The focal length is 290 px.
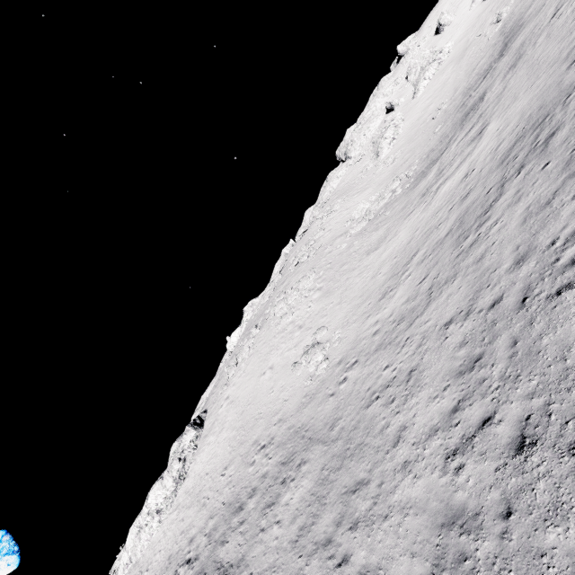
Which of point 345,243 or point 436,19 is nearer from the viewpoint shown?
point 345,243

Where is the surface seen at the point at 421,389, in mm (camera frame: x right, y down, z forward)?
(4756, 3611, 10180)

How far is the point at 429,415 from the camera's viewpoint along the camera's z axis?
29.9 ft

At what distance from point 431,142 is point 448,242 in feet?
83.4

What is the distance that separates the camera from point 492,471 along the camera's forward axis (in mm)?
6367

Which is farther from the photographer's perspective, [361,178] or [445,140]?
[361,178]

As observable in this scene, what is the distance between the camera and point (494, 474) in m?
6.29

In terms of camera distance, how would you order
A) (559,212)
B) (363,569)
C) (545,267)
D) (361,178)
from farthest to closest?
1. (361,178)
2. (559,212)
3. (545,267)
4. (363,569)

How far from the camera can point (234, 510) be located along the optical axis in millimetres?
16906

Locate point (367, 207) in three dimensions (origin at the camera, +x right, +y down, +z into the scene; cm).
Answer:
(982, -971, 3512)

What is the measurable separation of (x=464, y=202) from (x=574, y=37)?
11441 mm

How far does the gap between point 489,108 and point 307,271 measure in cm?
2218

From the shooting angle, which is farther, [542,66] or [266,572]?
[542,66]

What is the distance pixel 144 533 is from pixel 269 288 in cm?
3289

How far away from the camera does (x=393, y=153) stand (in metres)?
45.2

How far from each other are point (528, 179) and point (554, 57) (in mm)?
12229

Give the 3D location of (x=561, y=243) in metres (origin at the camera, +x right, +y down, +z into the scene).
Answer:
(8.07, -1.31, 8.48)

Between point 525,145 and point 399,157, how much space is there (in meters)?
30.3

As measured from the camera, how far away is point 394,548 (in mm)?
7328

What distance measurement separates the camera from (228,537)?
1553 cm

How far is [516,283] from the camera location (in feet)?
30.1

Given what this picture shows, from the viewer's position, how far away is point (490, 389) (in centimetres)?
771

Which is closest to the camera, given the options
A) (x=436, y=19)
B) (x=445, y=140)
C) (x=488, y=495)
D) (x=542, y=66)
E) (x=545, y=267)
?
(x=488, y=495)
